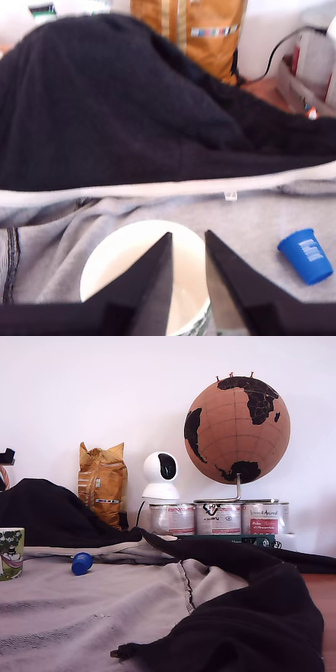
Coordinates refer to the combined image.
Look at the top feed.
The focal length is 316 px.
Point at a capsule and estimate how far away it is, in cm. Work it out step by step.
Pixel: (306, 256)
Opposite edges: (292, 264), (322, 249)
Apparent size = sqrt((322 - 292)^2 + (264 - 249)^2) = 34 px
Actual size ≈ 2.7 cm
Distance = focal length * actual size / apparent size = 316 * 2.7 / 34 = 25.1 cm
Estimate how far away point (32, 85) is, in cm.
26.7
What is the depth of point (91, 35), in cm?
27.3
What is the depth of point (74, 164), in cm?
29.1
